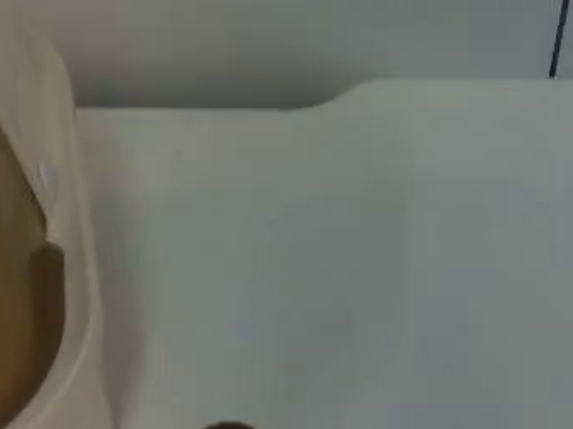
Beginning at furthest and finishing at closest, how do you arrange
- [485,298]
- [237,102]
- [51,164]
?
[237,102]
[485,298]
[51,164]

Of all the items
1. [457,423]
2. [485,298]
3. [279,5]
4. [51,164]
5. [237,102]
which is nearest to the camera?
[51,164]

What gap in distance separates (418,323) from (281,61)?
0.666 ft

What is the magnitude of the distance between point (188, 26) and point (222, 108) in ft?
0.26

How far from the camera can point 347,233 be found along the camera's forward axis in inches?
23.13

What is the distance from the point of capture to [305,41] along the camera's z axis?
63.7 cm

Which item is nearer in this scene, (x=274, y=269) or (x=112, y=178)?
(x=274, y=269)

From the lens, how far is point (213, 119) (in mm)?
654

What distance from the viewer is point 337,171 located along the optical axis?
618 millimetres

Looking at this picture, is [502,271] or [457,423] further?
[502,271]

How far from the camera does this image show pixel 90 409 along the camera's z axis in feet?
1.41

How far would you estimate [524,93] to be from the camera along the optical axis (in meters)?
0.65

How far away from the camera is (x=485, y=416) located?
1.665 feet

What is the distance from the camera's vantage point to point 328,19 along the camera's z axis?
0.62 meters

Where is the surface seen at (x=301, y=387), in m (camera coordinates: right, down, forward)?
(0.008, 0.089, 0.526)

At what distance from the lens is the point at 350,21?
0.62m

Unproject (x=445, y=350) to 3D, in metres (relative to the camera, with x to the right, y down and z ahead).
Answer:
(0.083, 0.071, 0.534)

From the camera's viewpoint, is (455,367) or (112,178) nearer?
(455,367)

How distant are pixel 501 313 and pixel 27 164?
0.861ft

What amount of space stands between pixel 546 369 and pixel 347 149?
18.6 centimetres

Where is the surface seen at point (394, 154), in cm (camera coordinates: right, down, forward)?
(6.6, -3.6, 62.3)

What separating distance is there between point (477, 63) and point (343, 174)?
0.372 ft

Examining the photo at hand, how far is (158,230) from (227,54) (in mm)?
128
